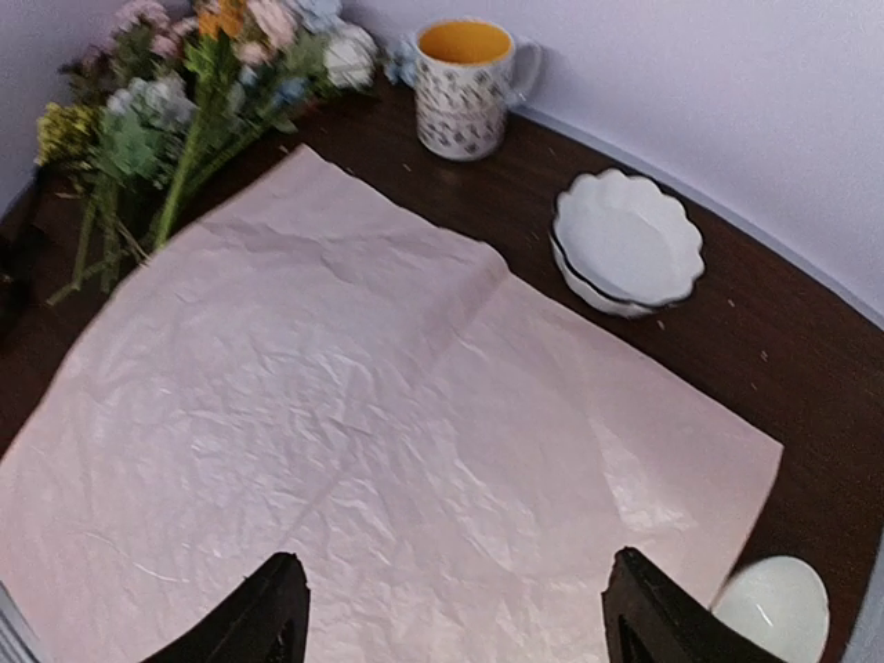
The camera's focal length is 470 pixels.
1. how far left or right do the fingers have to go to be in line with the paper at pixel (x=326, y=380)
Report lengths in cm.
9.6 left
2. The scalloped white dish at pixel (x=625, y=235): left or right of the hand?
right
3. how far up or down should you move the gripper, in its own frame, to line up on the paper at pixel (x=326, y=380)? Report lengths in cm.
8.9 down
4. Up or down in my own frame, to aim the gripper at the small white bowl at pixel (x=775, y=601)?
down
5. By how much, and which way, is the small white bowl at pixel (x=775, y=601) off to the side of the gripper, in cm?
24.0 right
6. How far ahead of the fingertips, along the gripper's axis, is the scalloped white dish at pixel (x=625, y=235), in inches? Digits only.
13.4
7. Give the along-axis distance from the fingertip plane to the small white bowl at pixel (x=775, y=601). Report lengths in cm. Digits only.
8.4
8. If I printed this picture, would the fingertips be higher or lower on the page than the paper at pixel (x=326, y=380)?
lower
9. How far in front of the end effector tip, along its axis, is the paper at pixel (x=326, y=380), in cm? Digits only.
24.1
